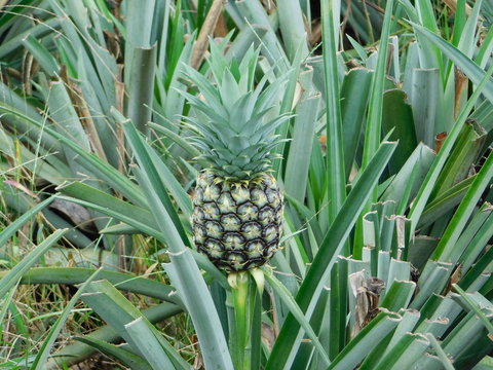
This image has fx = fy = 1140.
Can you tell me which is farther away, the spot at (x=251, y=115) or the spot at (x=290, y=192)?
The spot at (x=290, y=192).
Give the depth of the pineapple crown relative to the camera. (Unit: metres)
1.62 m.
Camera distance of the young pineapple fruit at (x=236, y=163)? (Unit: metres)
1.64 m.
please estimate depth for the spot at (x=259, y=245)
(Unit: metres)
1.64 m.
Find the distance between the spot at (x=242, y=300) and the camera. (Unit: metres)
1.68 m.
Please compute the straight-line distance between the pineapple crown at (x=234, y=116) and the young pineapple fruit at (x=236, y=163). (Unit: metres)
0.07 m.
